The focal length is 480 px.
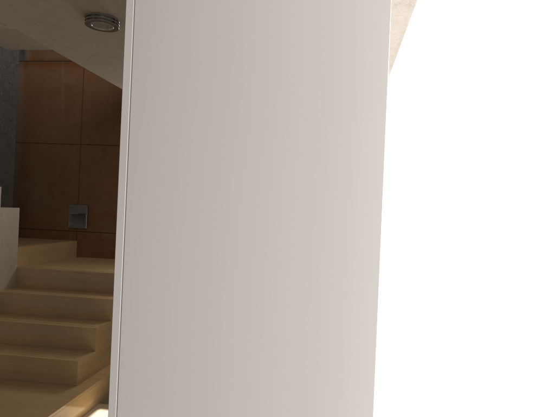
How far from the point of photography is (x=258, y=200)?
3.50 feet

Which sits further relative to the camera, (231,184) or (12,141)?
(12,141)

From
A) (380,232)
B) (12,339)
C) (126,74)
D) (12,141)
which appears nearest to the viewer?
(380,232)

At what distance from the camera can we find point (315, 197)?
41.4 inches

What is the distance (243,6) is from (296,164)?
0.38m

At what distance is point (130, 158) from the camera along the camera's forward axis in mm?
1106

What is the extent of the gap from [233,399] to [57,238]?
495 centimetres

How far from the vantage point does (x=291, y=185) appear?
3.48 feet

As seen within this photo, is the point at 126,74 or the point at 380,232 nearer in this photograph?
the point at 380,232

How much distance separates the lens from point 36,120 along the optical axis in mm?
5453

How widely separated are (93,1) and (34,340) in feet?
8.96

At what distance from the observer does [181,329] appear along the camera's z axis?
1089 mm

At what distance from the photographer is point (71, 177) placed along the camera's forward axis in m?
5.39

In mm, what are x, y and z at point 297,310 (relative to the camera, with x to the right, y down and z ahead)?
(45, 224, 1055)

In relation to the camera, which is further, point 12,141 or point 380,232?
point 12,141

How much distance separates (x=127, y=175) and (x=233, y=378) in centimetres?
52

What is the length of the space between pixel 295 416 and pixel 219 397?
0.17 m

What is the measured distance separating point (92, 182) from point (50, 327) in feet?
6.58

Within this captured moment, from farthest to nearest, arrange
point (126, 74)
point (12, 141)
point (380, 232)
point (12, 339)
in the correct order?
1. point (12, 141)
2. point (12, 339)
3. point (126, 74)
4. point (380, 232)

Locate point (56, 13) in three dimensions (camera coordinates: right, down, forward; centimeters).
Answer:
(-116, -102, 252)

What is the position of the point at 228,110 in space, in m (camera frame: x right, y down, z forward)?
(-0.11, -0.22, 1.08)

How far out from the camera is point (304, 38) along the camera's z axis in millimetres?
1057

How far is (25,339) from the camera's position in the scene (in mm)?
3833
